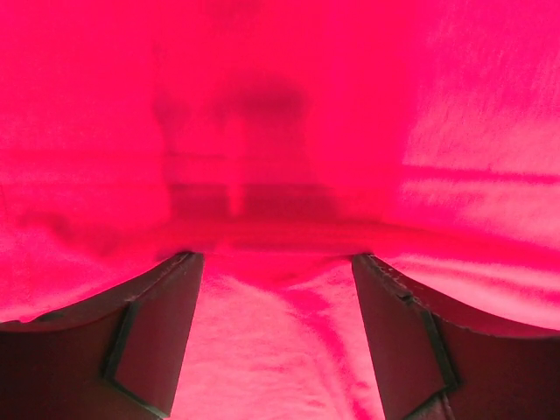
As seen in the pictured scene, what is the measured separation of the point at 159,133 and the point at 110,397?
8.3cm

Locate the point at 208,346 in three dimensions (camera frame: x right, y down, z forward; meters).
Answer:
(-0.036, 0.065, 0.167)

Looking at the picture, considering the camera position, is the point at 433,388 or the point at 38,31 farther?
the point at 38,31

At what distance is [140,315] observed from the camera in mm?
87

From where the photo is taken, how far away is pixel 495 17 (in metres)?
0.107

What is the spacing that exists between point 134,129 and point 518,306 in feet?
0.586

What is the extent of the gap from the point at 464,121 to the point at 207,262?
11.3 centimetres

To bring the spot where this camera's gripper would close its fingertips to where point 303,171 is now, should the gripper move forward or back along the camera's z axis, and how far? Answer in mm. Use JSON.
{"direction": "back", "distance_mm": 22}

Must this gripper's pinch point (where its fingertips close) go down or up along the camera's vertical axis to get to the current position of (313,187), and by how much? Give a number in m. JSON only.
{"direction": "up", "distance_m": 0.029}

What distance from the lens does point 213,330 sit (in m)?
0.163

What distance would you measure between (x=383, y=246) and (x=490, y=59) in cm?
7.6

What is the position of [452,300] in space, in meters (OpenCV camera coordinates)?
(0.046, 0.024, 0.091)

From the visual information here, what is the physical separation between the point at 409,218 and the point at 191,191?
87 millimetres

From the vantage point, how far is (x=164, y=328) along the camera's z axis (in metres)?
0.104

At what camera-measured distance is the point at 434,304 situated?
0.087m

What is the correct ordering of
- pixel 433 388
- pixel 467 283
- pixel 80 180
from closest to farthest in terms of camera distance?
pixel 433 388
pixel 80 180
pixel 467 283

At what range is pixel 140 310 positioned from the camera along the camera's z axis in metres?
0.087

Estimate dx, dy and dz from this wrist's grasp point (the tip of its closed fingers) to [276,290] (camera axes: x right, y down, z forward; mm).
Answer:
(0, 15, 3)

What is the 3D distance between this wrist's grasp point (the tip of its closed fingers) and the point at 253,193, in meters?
0.034

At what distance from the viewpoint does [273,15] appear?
0.342ft

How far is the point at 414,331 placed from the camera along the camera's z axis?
0.086 m

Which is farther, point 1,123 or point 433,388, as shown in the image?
point 1,123

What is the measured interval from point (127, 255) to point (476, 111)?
14.4 cm

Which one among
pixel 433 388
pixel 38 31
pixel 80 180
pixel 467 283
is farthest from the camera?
pixel 467 283

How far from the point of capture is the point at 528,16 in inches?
4.24

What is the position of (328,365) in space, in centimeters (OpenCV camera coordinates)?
(2.5, 7.9, 17.6)

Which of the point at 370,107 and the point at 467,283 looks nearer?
the point at 370,107
